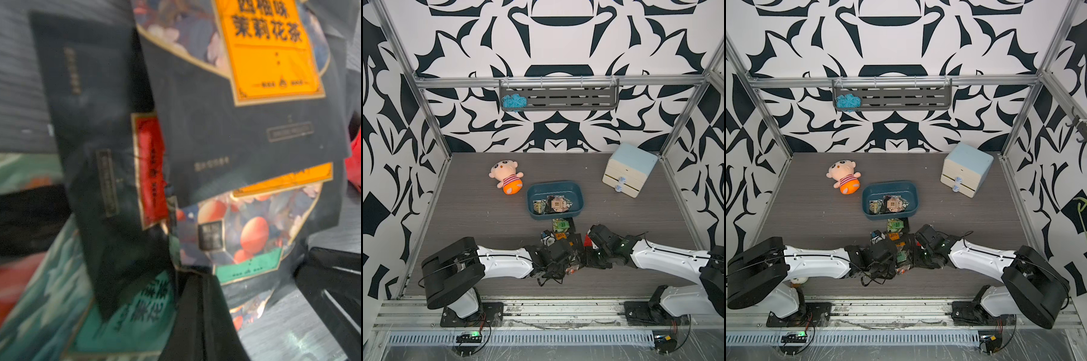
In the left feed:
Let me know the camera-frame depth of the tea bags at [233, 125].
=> 7 centimeters.
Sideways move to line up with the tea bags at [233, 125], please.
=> 1 centimeter to the right.
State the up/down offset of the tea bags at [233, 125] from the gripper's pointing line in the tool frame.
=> 7 centimeters up.
